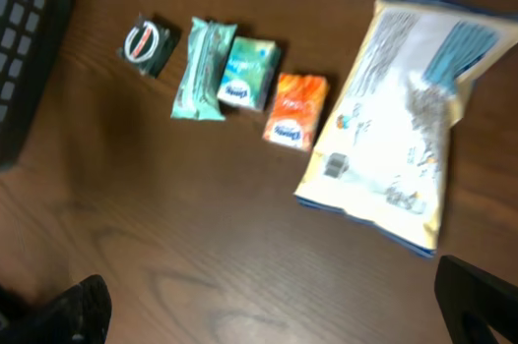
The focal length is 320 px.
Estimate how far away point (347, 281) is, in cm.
31.9
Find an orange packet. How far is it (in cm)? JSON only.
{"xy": [300, 92], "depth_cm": 32.2}
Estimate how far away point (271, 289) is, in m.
0.35
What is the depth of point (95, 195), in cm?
45.5
